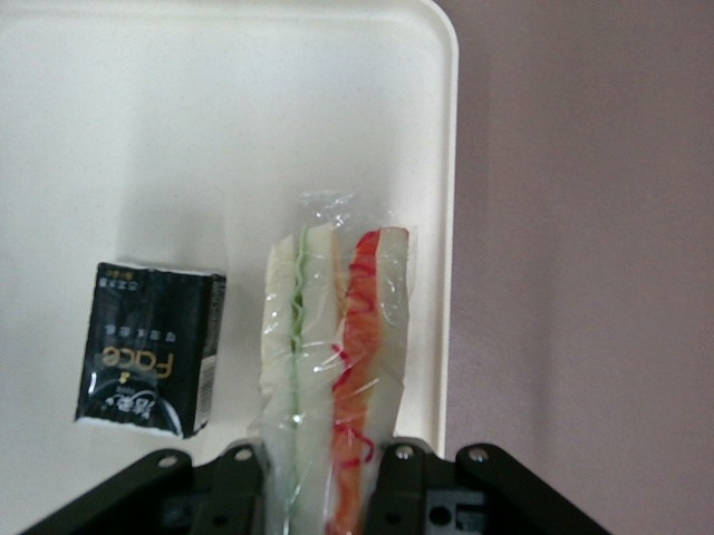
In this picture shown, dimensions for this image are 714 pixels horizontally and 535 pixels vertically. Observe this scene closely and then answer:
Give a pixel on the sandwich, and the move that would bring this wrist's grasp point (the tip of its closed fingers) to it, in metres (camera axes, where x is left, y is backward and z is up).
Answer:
[335, 334], offset (-0.002, 0.028, 0.034)

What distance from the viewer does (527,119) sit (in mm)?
222

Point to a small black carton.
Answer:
(145, 350)

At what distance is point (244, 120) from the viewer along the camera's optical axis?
0.224 meters

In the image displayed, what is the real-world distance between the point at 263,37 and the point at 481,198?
0.143 m

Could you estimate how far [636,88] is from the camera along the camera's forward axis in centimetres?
22.3

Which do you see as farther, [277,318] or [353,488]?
[277,318]

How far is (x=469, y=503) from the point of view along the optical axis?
3.83 inches

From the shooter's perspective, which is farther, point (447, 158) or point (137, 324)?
point (447, 158)

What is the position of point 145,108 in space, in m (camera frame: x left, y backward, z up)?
(0.114, -0.225, 0.084)

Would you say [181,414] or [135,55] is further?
[135,55]

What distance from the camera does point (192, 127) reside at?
224mm

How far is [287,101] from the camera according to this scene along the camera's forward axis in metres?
0.224

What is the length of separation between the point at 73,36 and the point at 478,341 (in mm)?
268

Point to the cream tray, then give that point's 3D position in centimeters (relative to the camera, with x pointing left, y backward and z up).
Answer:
(222,123), at (7.3, -22.4, 7.6)

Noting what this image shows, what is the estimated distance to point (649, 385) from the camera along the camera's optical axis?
8.40 inches

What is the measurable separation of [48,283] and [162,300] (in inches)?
3.04

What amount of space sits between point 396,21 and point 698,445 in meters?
0.265

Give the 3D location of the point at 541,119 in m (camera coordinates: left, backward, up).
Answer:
(-0.094, -0.222, 0.077)

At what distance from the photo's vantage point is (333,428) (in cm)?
11.1
